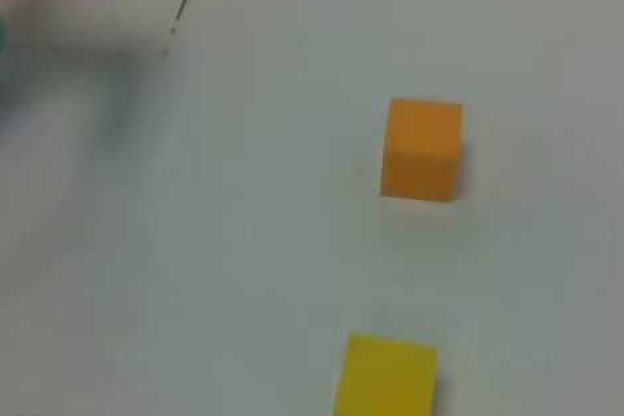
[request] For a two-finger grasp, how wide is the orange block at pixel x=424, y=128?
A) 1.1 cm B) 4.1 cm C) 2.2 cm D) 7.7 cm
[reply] B) 4.1 cm
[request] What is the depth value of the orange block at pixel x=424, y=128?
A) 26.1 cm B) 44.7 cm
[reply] B) 44.7 cm
